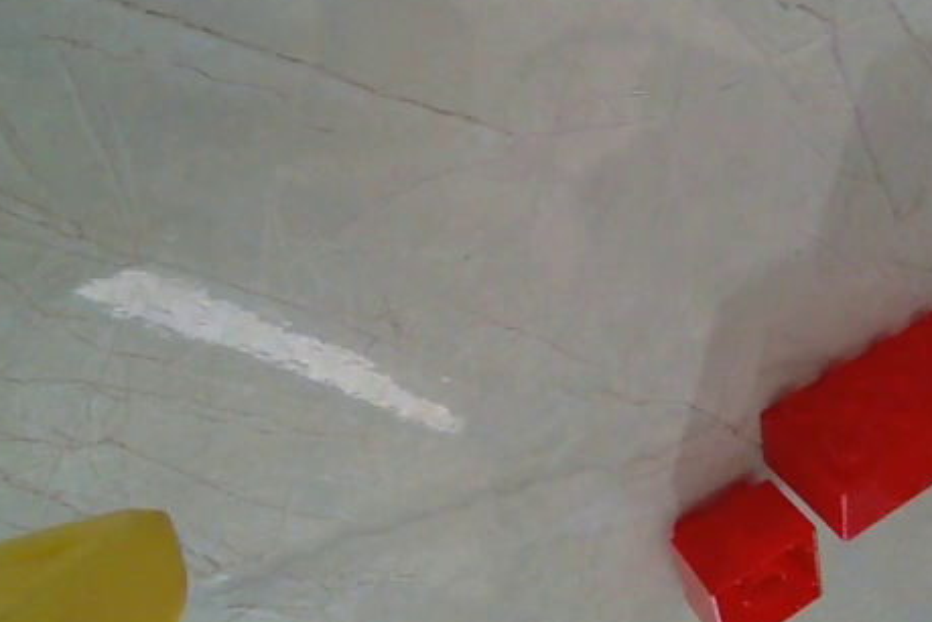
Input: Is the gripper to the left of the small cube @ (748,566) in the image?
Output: yes
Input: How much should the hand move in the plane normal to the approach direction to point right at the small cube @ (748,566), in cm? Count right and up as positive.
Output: [4.2, -8.2]
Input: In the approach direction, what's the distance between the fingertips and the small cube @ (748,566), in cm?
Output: 7.2
